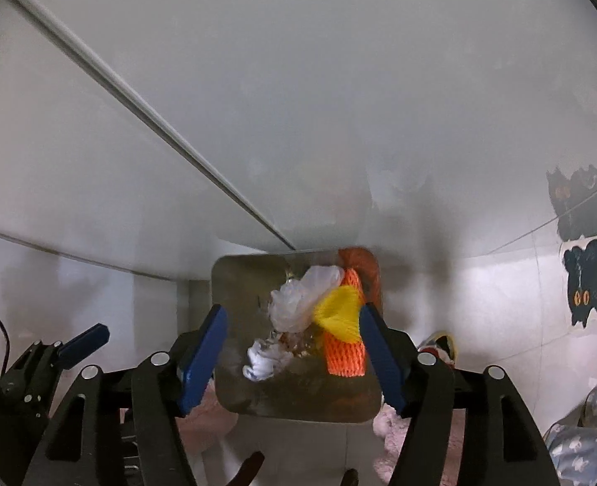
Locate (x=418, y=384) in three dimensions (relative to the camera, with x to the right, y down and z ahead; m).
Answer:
(0.038, 0.044, 0.065)

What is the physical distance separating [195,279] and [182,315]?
103 mm

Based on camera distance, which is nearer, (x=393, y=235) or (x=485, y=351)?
(x=393, y=235)

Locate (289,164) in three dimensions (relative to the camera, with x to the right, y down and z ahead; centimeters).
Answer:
(-0.4, -4.2, 13.3)

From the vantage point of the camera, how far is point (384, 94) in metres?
0.082

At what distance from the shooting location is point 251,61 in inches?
2.65

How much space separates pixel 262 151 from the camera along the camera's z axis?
120 mm

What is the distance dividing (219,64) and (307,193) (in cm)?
11.1

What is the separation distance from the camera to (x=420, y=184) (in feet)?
0.510

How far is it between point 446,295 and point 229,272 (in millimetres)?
492

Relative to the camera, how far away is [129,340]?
423 millimetres

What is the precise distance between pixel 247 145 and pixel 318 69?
54 mm

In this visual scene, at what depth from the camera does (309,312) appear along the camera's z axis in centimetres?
31.5

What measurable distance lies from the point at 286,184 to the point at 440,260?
0.465 metres

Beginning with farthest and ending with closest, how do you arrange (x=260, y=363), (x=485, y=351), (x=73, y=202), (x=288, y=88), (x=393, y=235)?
(x=485, y=351), (x=260, y=363), (x=393, y=235), (x=73, y=202), (x=288, y=88)

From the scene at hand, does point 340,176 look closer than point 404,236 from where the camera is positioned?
Yes

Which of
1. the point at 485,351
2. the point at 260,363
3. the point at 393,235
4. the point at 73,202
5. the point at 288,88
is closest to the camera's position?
the point at 288,88

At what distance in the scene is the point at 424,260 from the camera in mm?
480

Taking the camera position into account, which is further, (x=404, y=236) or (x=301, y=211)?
(x=404, y=236)

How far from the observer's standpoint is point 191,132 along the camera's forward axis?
0.329ft

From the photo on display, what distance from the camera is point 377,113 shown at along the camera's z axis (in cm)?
9.4

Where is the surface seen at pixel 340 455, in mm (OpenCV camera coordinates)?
(115, 547, 490)

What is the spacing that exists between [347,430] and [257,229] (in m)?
0.569
